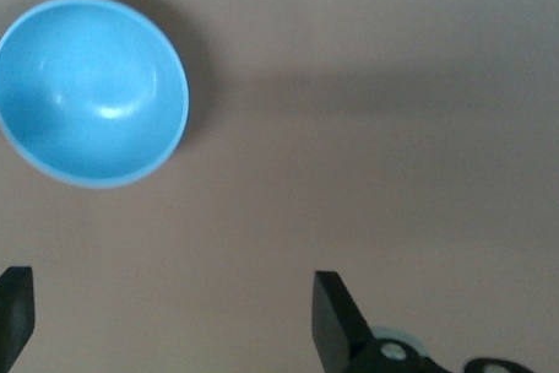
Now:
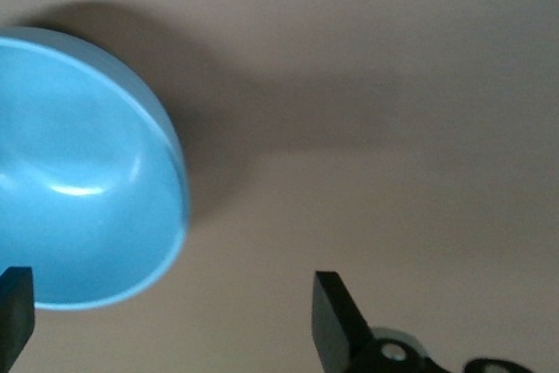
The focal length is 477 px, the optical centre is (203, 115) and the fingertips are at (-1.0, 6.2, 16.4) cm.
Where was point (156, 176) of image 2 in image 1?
[169, 90]
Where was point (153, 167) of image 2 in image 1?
[167, 86]
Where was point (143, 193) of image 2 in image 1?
[160, 104]
